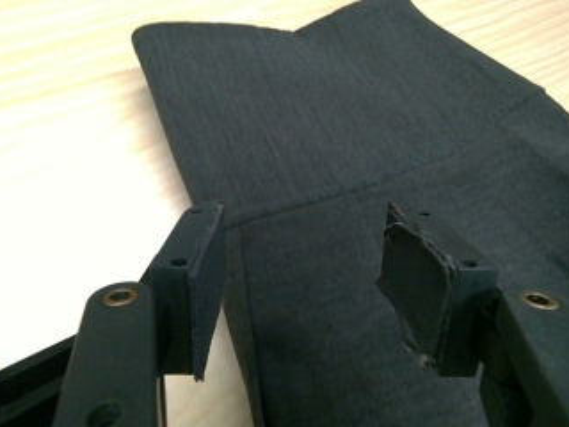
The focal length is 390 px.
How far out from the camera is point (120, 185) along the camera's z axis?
0.183 m

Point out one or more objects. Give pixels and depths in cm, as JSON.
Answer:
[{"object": "skirt", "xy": [360, 114], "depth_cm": 21.1}]

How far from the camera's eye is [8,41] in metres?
0.219

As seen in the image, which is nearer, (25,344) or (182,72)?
(25,344)

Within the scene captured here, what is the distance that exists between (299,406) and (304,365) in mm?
14

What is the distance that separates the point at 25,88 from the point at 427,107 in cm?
22.0

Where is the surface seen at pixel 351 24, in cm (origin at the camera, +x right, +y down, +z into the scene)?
(4.2, -12.1, 24.7)

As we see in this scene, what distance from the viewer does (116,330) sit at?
61 millimetres

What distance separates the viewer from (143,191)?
0.601ft

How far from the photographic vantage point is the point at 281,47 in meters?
0.227

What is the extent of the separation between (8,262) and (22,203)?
29 millimetres

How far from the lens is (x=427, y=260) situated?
3.29 inches

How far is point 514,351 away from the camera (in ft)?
0.202

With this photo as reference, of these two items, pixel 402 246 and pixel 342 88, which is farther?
pixel 342 88

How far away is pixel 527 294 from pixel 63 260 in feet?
0.540

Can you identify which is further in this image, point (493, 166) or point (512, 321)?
point (493, 166)

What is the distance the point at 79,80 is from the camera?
8.34 inches

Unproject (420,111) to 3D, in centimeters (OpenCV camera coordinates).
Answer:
(7.5, -5.7, 21.6)
